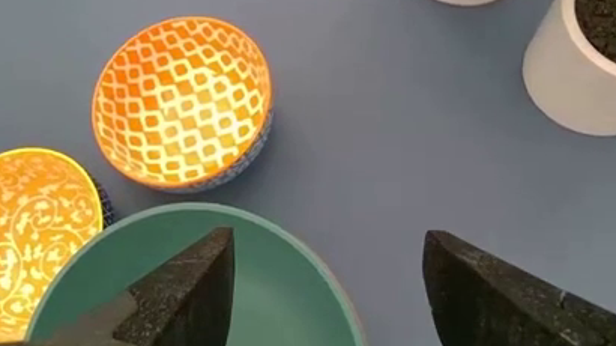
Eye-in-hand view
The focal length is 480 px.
(1) How far must I translate sideways so my jaws align with the yellow-orange patterned bowl near (182, 91)?
A: left 3.5 in
B: right 3.5 in
Solution: A
(2) how far is the yellow-orange patterned bowl near (182, 91) in front of gripper along the direction its pointing
A: 3.8 in
B: 6.3 in
C: 10.5 in
D: 2.3 in
Solution: C
